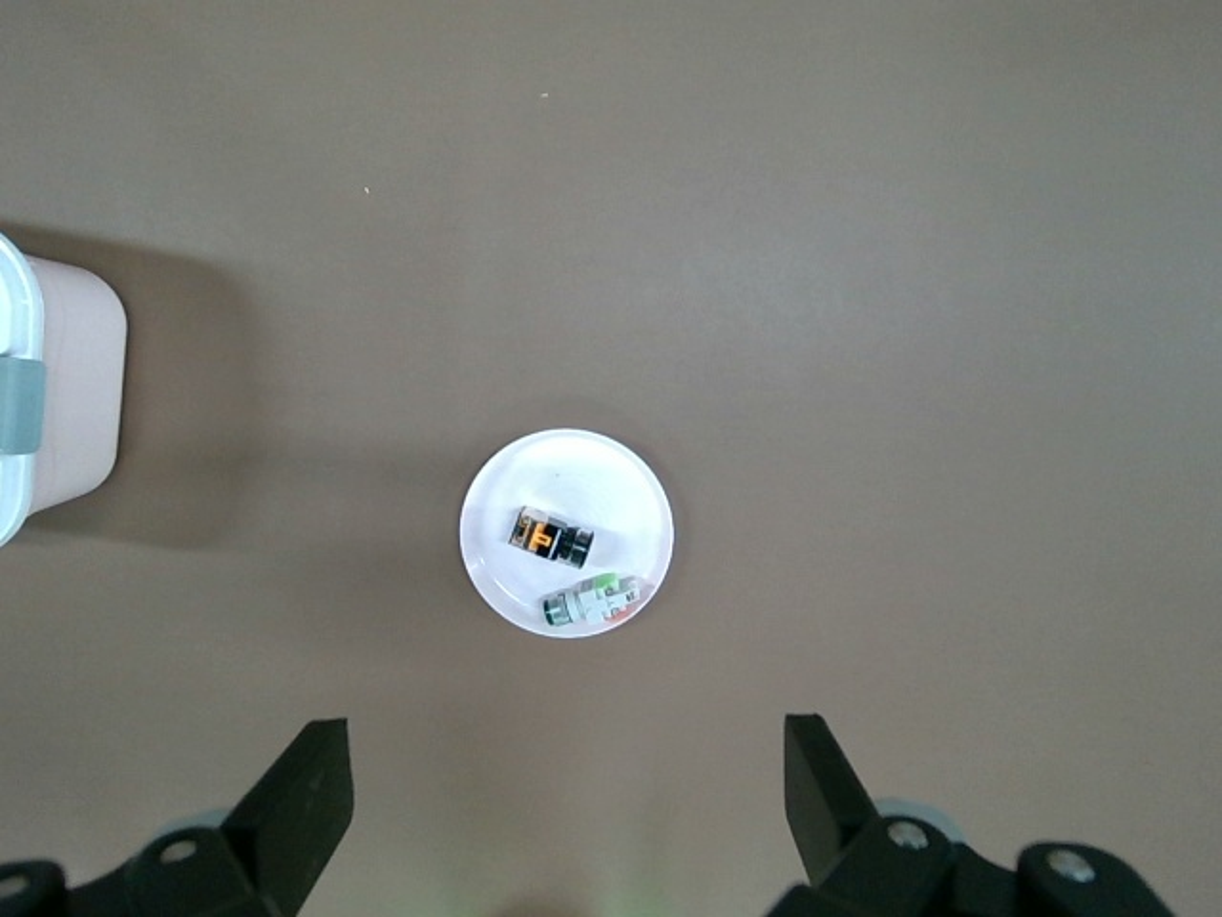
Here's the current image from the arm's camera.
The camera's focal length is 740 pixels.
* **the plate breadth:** 184 mm
